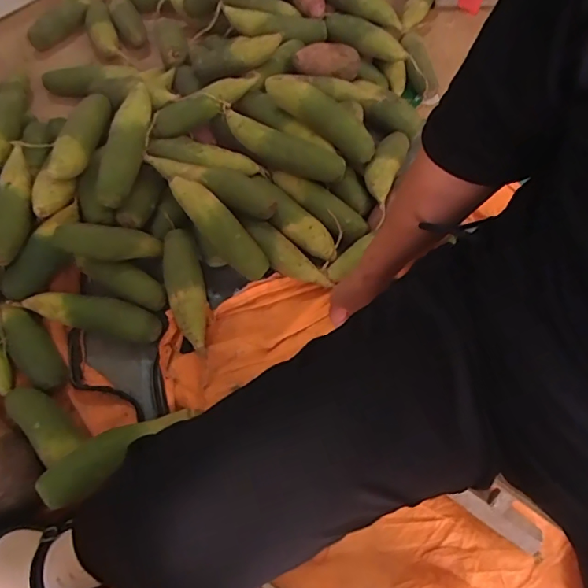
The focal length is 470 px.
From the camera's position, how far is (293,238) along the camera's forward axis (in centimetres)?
80.7

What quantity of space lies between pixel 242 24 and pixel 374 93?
0.31 m

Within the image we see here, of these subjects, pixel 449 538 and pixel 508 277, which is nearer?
pixel 508 277

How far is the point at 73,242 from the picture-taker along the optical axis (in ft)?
2.34

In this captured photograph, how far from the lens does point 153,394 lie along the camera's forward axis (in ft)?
2.34

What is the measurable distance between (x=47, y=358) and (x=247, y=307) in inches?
12.22

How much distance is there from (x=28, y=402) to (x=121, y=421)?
0.418ft

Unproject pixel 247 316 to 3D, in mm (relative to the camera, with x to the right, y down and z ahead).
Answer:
(-77, 38, 782)

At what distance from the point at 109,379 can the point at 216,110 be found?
1.615 feet

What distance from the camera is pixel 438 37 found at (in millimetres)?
1073

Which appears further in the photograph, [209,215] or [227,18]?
[227,18]

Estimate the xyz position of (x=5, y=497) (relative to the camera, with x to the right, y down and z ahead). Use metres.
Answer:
(-0.362, 0.256, 0.592)

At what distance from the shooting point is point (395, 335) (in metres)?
0.38

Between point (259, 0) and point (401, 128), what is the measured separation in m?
0.39

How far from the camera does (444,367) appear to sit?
0.36 m

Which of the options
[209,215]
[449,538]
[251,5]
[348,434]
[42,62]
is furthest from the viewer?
[42,62]

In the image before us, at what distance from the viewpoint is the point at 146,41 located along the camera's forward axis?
110.2cm

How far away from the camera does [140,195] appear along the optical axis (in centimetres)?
78.5

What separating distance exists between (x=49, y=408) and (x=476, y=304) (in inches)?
23.17

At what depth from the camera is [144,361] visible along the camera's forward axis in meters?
0.73

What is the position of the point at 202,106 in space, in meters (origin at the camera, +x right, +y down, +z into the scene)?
(-0.160, -0.329, 0.826)

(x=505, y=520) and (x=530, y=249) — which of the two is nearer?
(x=530, y=249)

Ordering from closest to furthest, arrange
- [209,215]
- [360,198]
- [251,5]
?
1. [209,215]
2. [360,198]
3. [251,5]
